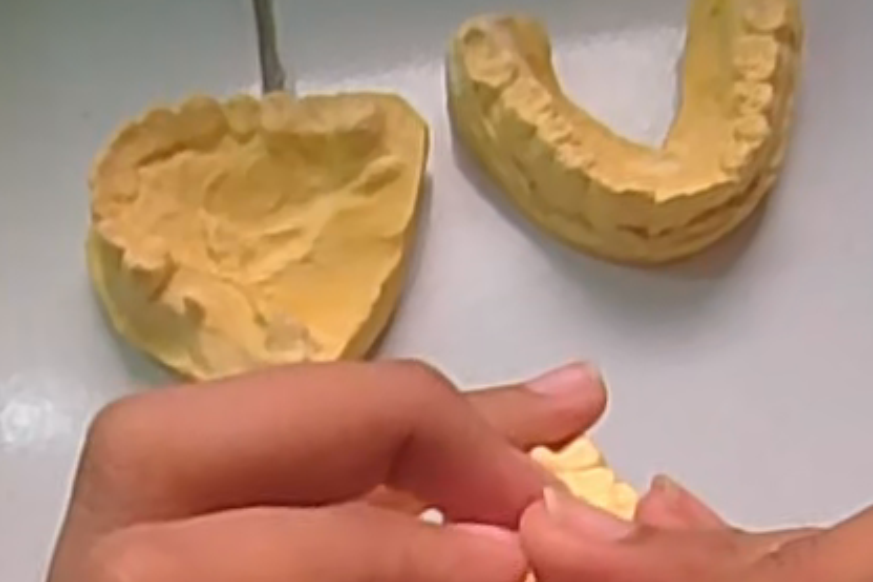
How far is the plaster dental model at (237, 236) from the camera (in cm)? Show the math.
Endpoints: (87, 227), (419, 225)
Real span ≈ 6.4 cm
Span in the image = √((419 − 87)² + (227 − 225)²) = 332 px
Focal length ≈ 1360 px
Depth = focal length × real span ÷ span in the image = 1360 × 6.4 ÷ 332 = 26.2 cm
